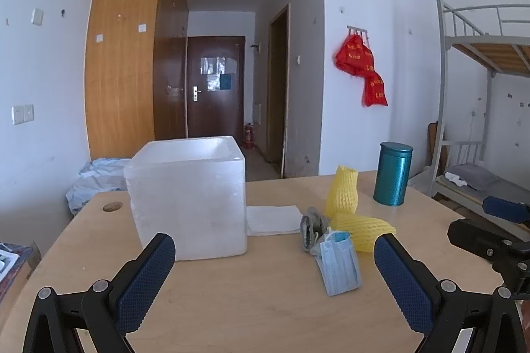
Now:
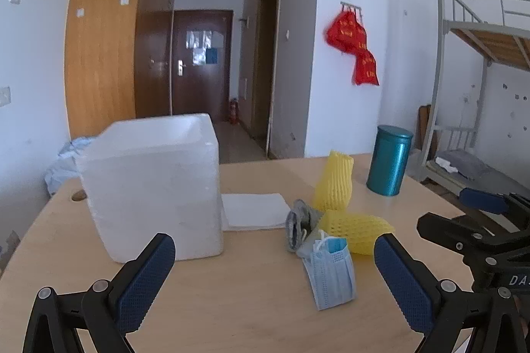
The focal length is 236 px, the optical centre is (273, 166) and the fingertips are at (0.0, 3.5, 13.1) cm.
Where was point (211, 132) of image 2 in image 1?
[237, 149]
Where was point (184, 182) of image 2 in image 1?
[217, 190]
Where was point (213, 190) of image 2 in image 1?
[240, 197]
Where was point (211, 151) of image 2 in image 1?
[239, 164]
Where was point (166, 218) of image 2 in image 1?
[197, 221]
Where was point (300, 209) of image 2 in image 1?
[312, 214]
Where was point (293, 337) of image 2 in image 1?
[307, 317]
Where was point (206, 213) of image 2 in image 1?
[234, 217]
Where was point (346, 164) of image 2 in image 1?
[351, 175]
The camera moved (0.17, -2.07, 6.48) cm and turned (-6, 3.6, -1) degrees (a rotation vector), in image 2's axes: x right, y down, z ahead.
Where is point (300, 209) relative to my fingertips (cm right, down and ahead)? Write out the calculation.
In image 1: (312, 214)
Lens distortion: small
Corrected for the turn = (312, 214) rotated by (6, -3.6, 1) degrees = (296, 189)
Shift in y = 189 - 209 = -20 px
Pixels from centre = 189 - 166 = 23 px
Depth = (focal length · move down - pixels from centre · move ahead) / shift = (236 · (-2.07) - 23 · 6.48) / (-20) = (-488.52 - 149.04) / (-20) = -637.56 / (-20) = 31.9 cm
Right of the camera ≈ 3.6 cm
Down from the camera ≈ 6.0 cm
From the fingertips = (right, down, depth) - fingertips = (3.6, 6.0, 31.9) - (0.0, 3.5, 13.1) = (3.6, 2.5, 18.8) cm
If I closed now, would that point be between the fingertips? no
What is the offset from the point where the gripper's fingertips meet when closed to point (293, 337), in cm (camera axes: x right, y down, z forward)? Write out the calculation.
In image 1: (307, 317)
Lens distortion: too large to triangulate
Estimated depth ≈ 20.0 cm
Right of the camera ≈ 2.0 cm
Down from the camera ≈ 18.0 cm
From the fingertips = (right, down, depth) - fingertips = (2.0, 18.0, 20.0) - (0.0, 3.5, 13.1) = (2.0, 14.5, 6.9) cm
If I closed now, would that point be between the fingertips? no
